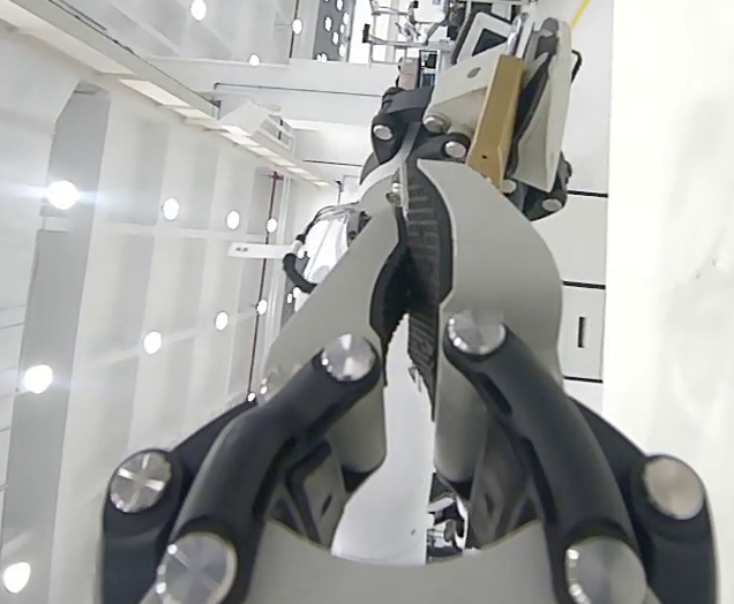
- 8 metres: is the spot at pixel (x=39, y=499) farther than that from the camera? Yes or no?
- No
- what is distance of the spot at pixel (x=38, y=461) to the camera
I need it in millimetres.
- 4201 millimetres
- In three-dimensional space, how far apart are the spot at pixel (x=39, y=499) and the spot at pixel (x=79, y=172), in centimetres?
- 240.5 centimetres
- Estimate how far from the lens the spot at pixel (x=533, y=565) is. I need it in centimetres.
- 6.8 centimetres
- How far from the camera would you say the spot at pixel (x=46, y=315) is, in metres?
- 4.058 metres
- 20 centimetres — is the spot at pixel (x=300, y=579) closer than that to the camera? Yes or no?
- Yes
